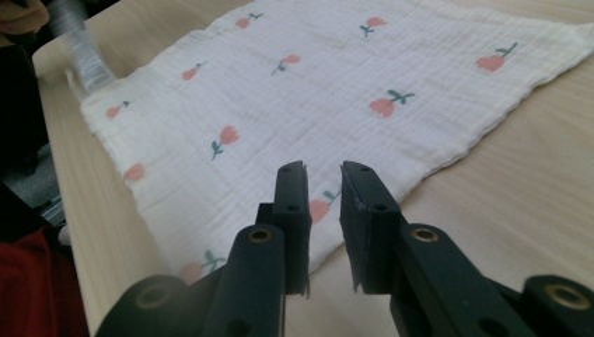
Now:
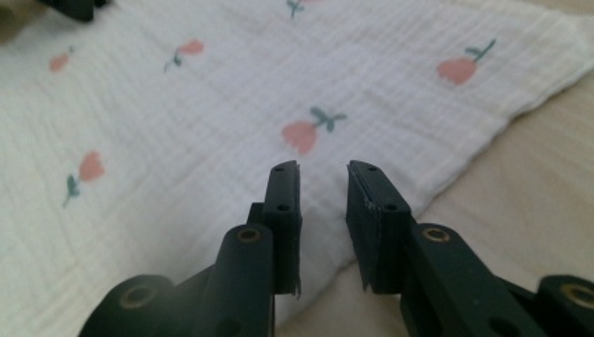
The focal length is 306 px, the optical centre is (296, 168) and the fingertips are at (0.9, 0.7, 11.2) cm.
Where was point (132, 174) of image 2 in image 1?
[262, 137]
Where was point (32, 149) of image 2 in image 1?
[181, 128]
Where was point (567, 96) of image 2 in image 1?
[571, 74]
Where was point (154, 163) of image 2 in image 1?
[278, 129]
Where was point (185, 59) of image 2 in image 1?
[287, 67]
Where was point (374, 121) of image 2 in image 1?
[434, 96]
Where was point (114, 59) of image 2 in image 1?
[232, 70]
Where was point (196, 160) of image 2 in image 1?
[310, 125]
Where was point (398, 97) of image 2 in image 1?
[450, 81]
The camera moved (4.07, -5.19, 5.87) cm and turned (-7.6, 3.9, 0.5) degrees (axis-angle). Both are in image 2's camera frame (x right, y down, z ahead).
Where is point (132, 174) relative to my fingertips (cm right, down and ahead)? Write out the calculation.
Match in image 1: (262, 137)
Lens distortion: small
Without the rotation = (262, 137) rotated by (7.6, -3.9, -0.5) degrees = (239, 95)
Parallax in x = 239 - 132 = 107 px
Pixels from centre = 239 - 296 = -57 px
Depth = (focal length · move right - pixels from centre · move ahead) / parallax = (306 · 4.07 - (-57) · 5.87) / 107 = (1245.42 - (-334.59)) / 107 = 1580.01 / 107 = 14.8 cm
Right of the camera = (x - centre x) · depth / focal length = (132 - 296) · 14.8 / 306 = -7.9 cm
Down from the camera = (y - centre y) · depth / focal length = (174 - 168) · 14.8 / 306 = 0.3 cm
Offset = (right, down, depth) - fingertips = (-7.9, 0.3, 14.8) - (0.9, 0.7, 11.2) = (-8.8, -0.4, 3.6) cm
Between the fingers? no
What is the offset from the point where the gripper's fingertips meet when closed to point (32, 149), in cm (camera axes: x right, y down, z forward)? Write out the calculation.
Match in image 1: (181, 128)
Lens distortion: small
Without the rotation = (181, 128) rotated by (7.6, -3.9, -0.5) degrees = (152, 85)
Parallax in x = 152 - 32 = 120 px
Pixels from centre = 152 - 296 = -144 px
Depth = (focal length · move right - pixels from centre · move ahead) / parallax = (306 · 4.07 - (-144) · 5.87) / 120 = (1245.42 - (-845.28)) / 120 = 2090.7 / 120 = 17.4 cm
Right of the camera ≈ -15.2 cm
Down from the camera ≈ -1.1 cm
Offset = (right, down, depth) - fingertips = (-15.2, -1.1, 17.4) - (0.9, 0.7, 11.2) = (-16.1, -1.8, 6.2) cm
Between the fingers? no
